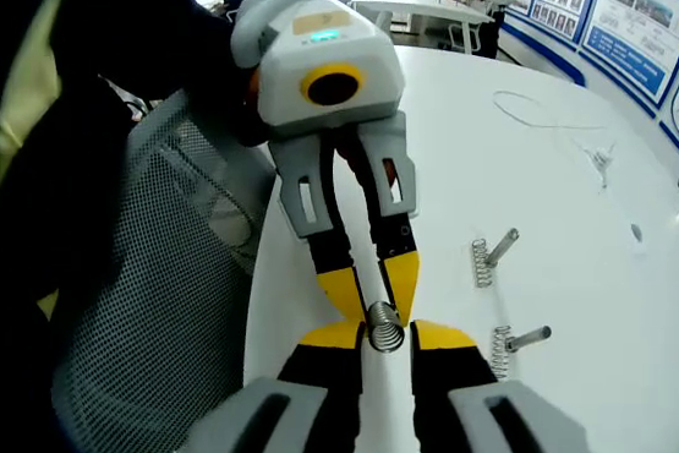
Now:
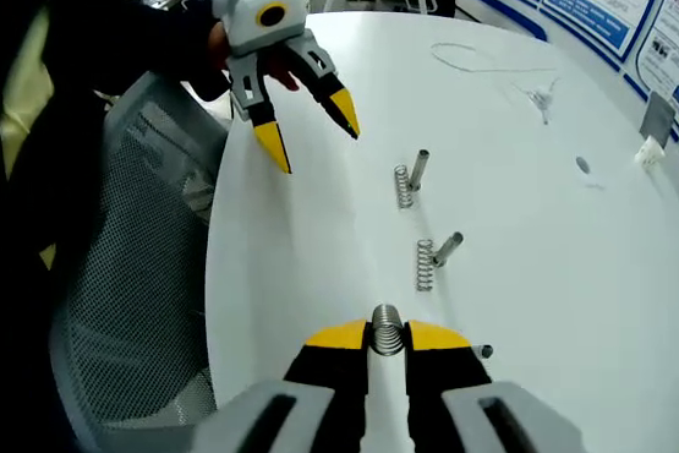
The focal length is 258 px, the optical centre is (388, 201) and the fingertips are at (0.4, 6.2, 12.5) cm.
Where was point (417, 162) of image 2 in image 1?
[503, 241]
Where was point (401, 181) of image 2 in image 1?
[478, 255]
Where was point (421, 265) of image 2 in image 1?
[497, 352]
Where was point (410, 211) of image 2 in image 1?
[487, 291]
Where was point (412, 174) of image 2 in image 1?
[493, 251]
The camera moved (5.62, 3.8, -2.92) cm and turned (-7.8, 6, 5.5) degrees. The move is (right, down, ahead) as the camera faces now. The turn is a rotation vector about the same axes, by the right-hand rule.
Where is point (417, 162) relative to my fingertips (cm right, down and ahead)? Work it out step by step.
In image 1: (503, 241)
Lens distortion: too large to triangulate
Depth by eye: about 26.5 cm
Right of the camera = (x - centre x) * depth / focal length = (417 - 388) * 26.5 / 258 = 3.0 cm
Down from the camera = (y - centre y) * depth / focal length = (162 - 201) * 26.5 / 258 = -4.0 cm
Offset = (right, down, depth) - fingertips = (3.0, -4.0, 26.5) - (0.4, 6.2, 12.5) = (2.6, -10.2, 14.0) cm
Between the fingers? no
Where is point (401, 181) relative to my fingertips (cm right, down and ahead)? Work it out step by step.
In image 1: (478, 255)
Lens distortion: too large to triangulate
Depth by eye: about 29.8 cm
Right of the camera = (x - centre x) * depth / focal length = (401 - 388) * 29.8 / 258 = 1.5 cm
Down from the camera = (y - centre y) * depth / focal length = (181 - 201) * 29.8 / 258 = -2.3 cm
Offset = (right, down, depth) - fingertips = (1.5, -2.3, 29.8) - (0.4, 6.2, 12.5) = (1.1, -8.5, 17.3) cm
Between the fingers? no
